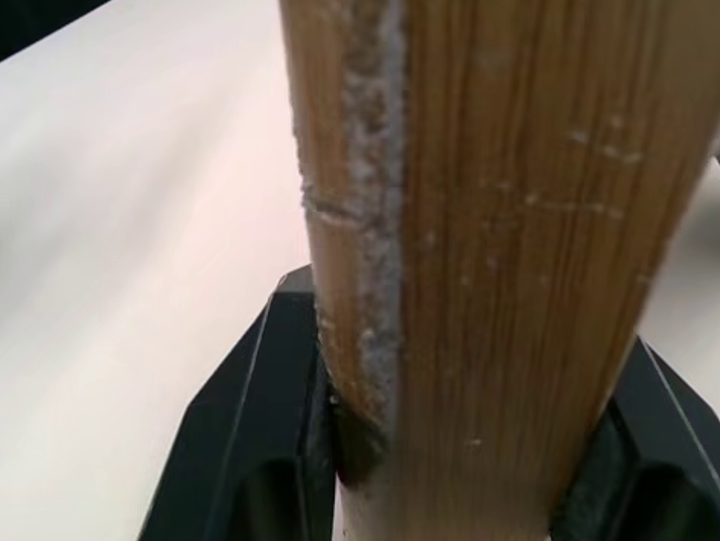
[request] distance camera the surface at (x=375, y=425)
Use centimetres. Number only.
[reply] 6.1
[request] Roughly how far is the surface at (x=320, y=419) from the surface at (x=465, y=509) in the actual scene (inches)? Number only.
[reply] 0.8
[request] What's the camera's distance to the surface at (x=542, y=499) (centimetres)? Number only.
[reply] 6.5
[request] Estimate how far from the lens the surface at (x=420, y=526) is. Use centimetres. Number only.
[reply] 7.1
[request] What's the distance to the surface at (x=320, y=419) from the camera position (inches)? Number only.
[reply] 2.4
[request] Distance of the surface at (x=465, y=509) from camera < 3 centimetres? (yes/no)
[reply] no
